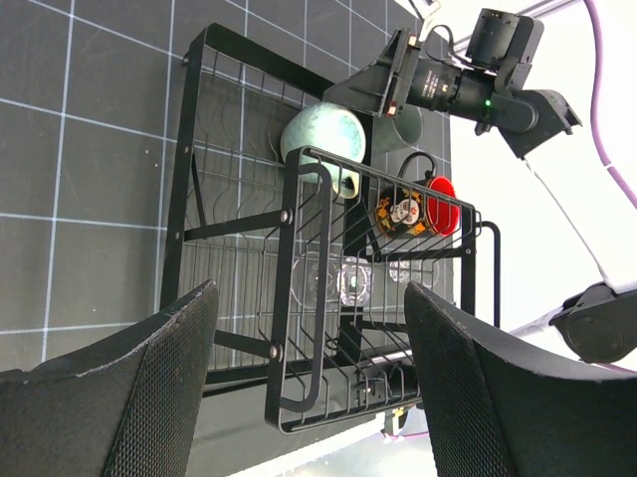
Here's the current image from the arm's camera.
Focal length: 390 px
Query: What's the distance from my viewpoint to the spot at (x=464, y=97)?
a. 946mm
b. 463mm
Result: b
Query: Find the distance between the spot at (x=225, y=323) and the camera.
a. 240mm
b. 504mm
Result: b
Query: Is the spot at (x=471, y=102) more than 900mm from where the picture was taken?
a. Yes
b. No
Result: b
Query: the depth at the spot at (x=581, y=225)?
a. 421mm
b. 258mm
Result: a
Query: Could you estimate how far the spot at (x=473, y=290) is from the camera?
a. 115mm
b. 226mm
c. 444mm
Result: c
